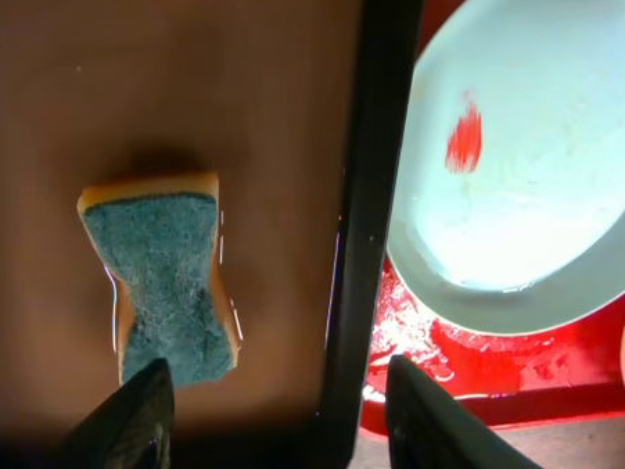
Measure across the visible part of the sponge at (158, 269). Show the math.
True size ≈ 9.0 cm
Edge pixels: (146, 179), (174, 388)
Size in pixels = √((174 − 146)² + (388 − 179)²) = 211 px
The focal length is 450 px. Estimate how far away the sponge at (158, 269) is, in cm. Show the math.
Distance = focal length × true size / size in pixels = 450 × 9.0 / 211 = 19.2 cm
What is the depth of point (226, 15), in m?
0.182
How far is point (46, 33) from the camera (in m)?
0.172
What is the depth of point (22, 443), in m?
0.233
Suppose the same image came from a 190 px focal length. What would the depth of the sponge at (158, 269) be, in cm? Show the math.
Distance = focal length × true size / size in pixels = 190 × 9.0 / 211 = 8.1 cm
